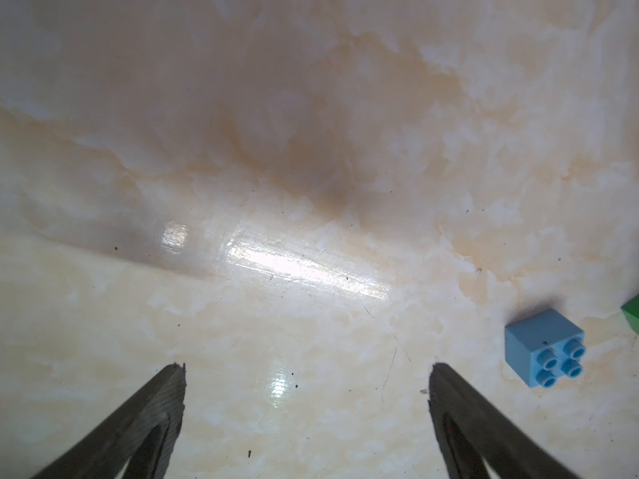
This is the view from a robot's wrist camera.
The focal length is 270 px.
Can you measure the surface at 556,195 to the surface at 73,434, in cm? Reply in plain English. About 28.5 centimeters apart.
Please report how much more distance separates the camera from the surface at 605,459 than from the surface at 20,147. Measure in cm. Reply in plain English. Roughly 20.1 centimeters.
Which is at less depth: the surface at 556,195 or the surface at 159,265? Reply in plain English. The surface at 159,265, it seems.
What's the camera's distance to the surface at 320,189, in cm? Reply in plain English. I'd say 11.4 centimeters.
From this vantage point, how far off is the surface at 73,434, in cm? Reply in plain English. The surface at 73,434 sits about 14.5 centimeters away.
